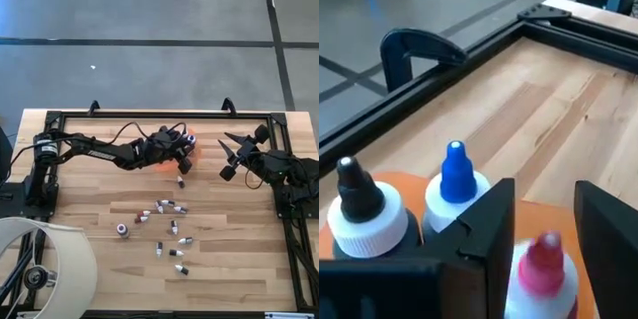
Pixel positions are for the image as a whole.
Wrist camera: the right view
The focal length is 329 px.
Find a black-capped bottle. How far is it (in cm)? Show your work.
Location: (361, 211)
Endpoints: (329, 209), (403, 205)
Size in pixels = sqrt((403 - 329)^2 + (209 - 205)^2) = 74 px
Real size: about 3.0 cm
Distance from the camera = focal length * real size / size in pixels = 329 * 3.0 / 74 = 13.3 cm
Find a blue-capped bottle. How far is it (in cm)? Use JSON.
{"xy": [456, 182], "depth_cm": 12.9}
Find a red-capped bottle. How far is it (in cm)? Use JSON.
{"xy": [543, 264], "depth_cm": 10.5}
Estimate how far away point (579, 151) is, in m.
0.313
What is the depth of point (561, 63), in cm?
44.7
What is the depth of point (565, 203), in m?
0.264
